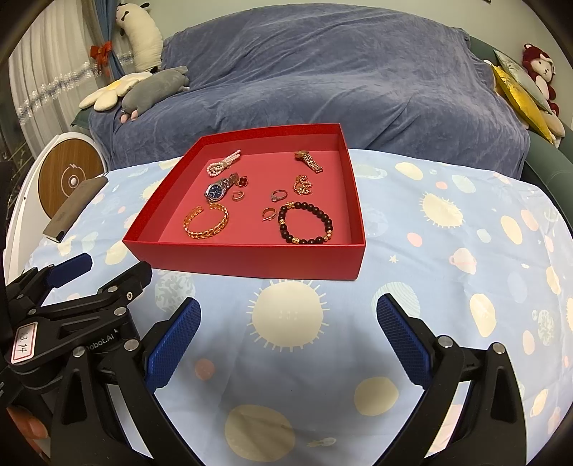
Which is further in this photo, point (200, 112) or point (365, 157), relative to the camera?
point (200, 112)

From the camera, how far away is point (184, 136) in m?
0.79

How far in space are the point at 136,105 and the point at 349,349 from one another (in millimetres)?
1290

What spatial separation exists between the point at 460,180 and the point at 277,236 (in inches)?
12.28

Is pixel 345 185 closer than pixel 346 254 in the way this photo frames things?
No

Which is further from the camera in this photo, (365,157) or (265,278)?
(365,157)

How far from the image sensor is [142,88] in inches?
30.99

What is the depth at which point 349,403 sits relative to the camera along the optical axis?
12.2 centimetres

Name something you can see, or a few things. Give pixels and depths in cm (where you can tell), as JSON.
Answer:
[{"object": "grey flat case", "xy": [75, 208]}, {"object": "black bead bracelet", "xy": [306, 222]}, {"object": "pale blue planet-print cloth", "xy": [448, 251], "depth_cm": 19.5}, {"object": "pearl bracelet", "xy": [222, 163]}, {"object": "blue cover", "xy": [322, 72], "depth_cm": 80.9}, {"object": "gold watch", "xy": [310, 161], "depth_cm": 31.6}]

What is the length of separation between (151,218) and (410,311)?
0.30 meters

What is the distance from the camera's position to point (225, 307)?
18.7cm

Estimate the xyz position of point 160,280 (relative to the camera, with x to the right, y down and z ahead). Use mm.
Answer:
(-138, 52, 209)

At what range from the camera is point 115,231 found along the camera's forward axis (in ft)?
0.91

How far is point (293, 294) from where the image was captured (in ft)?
0.62

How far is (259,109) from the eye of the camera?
696 mm

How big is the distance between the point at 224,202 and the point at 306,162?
0.437 ft

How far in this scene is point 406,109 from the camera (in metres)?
0.60

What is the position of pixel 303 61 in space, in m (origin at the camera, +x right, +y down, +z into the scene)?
(0.081, -0.828, 0.830)
